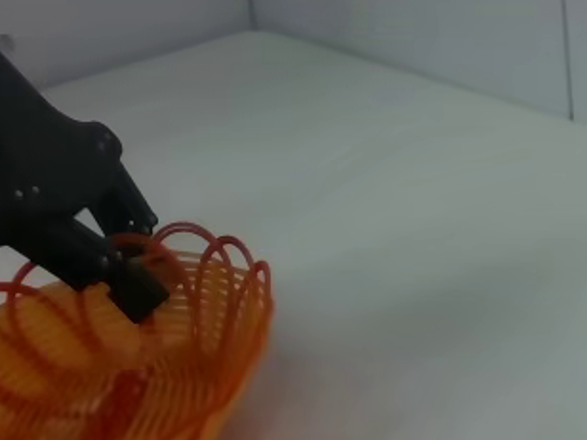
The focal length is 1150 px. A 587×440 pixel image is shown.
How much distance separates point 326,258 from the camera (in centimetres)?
56.2

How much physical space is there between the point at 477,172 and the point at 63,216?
0.896 feet

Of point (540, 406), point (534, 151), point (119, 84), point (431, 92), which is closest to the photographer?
point (540, 406)

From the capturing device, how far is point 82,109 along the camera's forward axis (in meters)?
0.85

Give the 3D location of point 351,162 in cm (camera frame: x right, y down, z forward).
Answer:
(3.4, -3.3, 67.0)

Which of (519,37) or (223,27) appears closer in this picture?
(519,37)

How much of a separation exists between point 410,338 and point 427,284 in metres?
0.04

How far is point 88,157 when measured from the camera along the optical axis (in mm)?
429

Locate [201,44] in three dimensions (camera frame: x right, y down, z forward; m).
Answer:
(-0.075, -0.143, 0.960)

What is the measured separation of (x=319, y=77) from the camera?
2.727 ft

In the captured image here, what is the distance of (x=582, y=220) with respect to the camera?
55.0 centimetres

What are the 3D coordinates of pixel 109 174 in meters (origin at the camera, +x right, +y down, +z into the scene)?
(-0.067, -0.017, 0.438)

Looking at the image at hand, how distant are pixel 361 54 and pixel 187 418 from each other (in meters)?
0.47

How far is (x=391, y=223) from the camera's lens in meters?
0.58

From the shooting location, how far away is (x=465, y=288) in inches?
20.02

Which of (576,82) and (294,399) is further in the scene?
(576,82)

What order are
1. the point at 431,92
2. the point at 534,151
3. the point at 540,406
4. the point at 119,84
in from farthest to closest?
the point at 119,84, the point at 431,92, the point at 534,151, the point at 540,406

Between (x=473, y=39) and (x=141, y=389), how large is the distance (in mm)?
365

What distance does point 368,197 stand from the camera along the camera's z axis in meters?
0.62

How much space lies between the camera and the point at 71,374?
0.46m

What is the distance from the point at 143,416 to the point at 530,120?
0.34m

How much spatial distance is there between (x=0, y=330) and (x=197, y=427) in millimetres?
104

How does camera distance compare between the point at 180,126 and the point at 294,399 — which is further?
the point at 180,126
